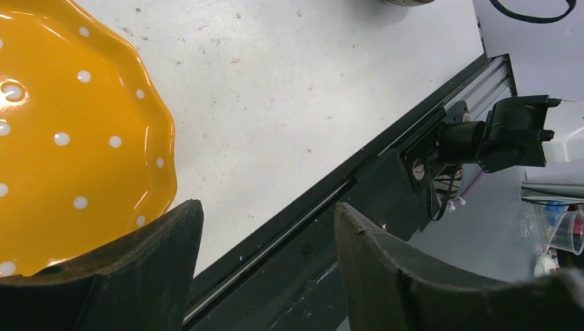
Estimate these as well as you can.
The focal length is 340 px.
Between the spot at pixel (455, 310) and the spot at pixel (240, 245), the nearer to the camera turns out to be the spot at pixel (455, 310).
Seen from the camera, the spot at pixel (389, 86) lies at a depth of 46.9 cm.
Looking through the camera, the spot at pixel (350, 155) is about 42.2 cm away.
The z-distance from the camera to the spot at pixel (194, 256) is 13.3 cm.
